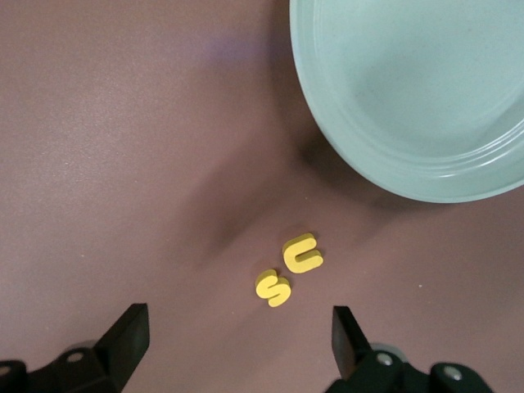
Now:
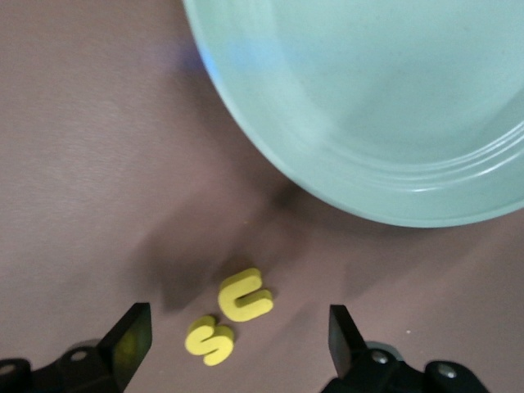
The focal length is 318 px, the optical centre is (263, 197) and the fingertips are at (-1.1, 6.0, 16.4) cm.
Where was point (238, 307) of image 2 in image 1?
[297, 262]
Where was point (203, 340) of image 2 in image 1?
[269, 286]
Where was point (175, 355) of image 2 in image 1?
[245, 299]
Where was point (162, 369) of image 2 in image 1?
[234, 310]
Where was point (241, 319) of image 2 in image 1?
[299, 271]
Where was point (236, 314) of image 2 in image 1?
[295, 267]
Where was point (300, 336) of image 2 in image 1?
[340, 285]
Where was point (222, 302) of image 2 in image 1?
[286, 257]
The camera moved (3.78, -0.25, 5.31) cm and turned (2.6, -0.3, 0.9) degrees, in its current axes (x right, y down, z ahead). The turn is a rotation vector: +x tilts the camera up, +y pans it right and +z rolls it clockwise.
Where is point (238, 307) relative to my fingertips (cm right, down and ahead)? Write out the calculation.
In image 1: (297, 262)
Lens distortion: small
Without the rotation = (297, 262) rotated by (-2.6, 0.3, -0.9) degrees = (300, 277)
Parallax in x = 300 − 238 = 62 px
Pixels from centre = 300 − 263 = 37 px
Depth = (focal length × move right − pixels from centre × move ahead) / parallax = (318 × 3.78 − 37 × 5.31) / 62 = (1202.04 − 196.47) / 62 = 1005.57 / 62 = 16.2 cm
Right of the camera = (x − centre x) × depth / focal length = (238 − 263) × 16.2 / 318 = -1.3 cm
Down from the camera = (y − centre y) × depth / focal length = (307 − 197) × 16.2 / 318 = 5.6 cm
From the fingertips = (right, down, depth) − fingertips = (-1.3, 5.6, 16.2) − (-1.1, 6.0, 16.4) = (-0.2, -0.4, -0.2) cm
Between the fingers? yes
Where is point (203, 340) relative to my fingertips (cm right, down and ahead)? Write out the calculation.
In image 1: (269, 286)
Lens distortion: small
Without the rotation = (269, 286) rotated by (-2.6, 0.3, -0.9) degrees = (272, 302)
Parallax in x = 272 − 203 = 69 px
Pixels from centre = 272 − 263 = 9 px
Depth = (focal length × move right − pixels from centre × move ahead) / parallax = (318 × 3.78 − 9 × 5.31) / 69 = (1202.04 − 47.79) / 69 = 1154.25 / 69 = 16.7 cm
Right of the camera = (x − centre x) × depth / focal length = (203 − 263) × 16.7 / 318 = -3.2 cm
Down from the camera = (y − centre y) × depth / focal length = (340 − 197) × 16.7 / 318 = 7.5 cm
From the fingertips = (right, down, depth) − fingertips = (-3.2, 7.5, 16.7) − (-1.1, 6.0, 16.4) = (-2.1, 1.5, 0.3) cm
Between the fingers? maybe
